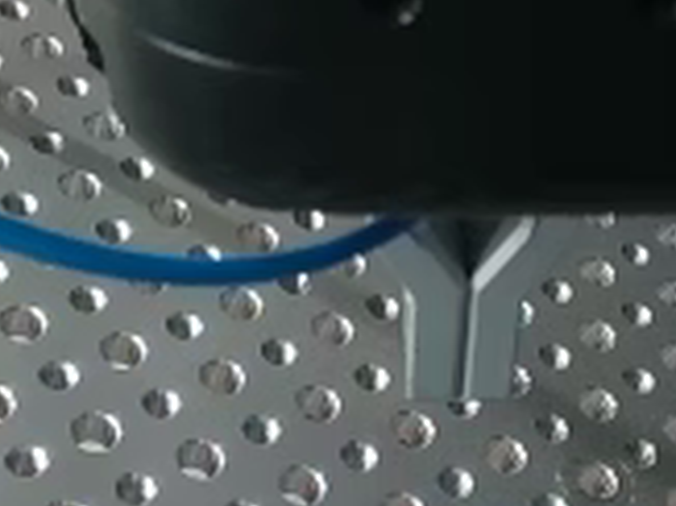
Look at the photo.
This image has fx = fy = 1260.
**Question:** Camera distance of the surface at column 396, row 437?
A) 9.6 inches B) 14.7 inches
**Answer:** A

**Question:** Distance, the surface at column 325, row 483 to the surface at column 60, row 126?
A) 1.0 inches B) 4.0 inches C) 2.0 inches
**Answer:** B

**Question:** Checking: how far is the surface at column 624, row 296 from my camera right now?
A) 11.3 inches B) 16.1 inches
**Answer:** A

